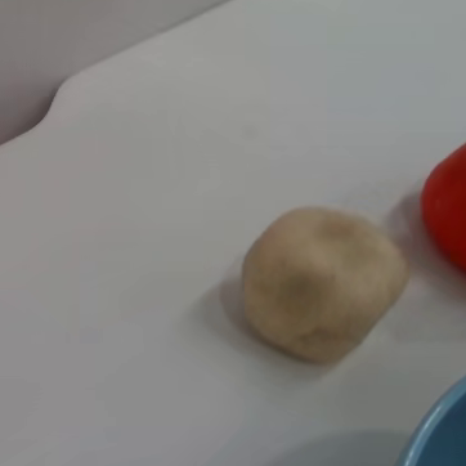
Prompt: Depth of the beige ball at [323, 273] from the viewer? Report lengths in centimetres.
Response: roughly 29 cm

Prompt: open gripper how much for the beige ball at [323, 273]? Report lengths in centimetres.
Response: roughly 5 cm

